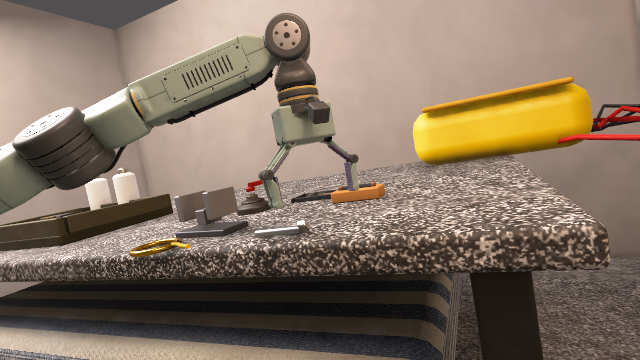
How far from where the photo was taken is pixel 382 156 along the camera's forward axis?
2547 mm

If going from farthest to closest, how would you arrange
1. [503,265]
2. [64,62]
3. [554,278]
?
[64,62] → [554,278] → [503,265]

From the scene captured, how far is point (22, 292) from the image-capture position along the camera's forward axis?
1572 mm

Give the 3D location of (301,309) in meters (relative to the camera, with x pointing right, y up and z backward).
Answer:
(-0.046, -0.325, -0.880)

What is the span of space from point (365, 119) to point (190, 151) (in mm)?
1691

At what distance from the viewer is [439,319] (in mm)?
750

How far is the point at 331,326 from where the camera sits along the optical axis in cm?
76.7

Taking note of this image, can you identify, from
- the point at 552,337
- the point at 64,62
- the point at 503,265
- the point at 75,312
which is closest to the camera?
the point at 503,265

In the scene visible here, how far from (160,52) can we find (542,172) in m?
3.237

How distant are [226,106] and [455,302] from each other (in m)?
2.598

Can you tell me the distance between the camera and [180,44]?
312.5cm

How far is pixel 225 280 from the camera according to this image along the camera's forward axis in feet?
4.006

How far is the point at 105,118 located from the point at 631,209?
2.603 meters

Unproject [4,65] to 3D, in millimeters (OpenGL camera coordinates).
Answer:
(-2304, 836, -2561)

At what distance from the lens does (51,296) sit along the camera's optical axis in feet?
4.654

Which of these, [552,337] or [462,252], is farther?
[552,337]

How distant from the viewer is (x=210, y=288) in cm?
116.5

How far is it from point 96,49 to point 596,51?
385.2cm

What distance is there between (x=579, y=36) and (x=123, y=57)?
3700mm

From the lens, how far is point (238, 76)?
51.6 centimetres

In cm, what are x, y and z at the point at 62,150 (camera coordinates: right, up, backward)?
(-34.6, 4.0, -47.2)

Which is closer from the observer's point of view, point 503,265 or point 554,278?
point 503,265

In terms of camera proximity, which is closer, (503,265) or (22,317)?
(503,265)
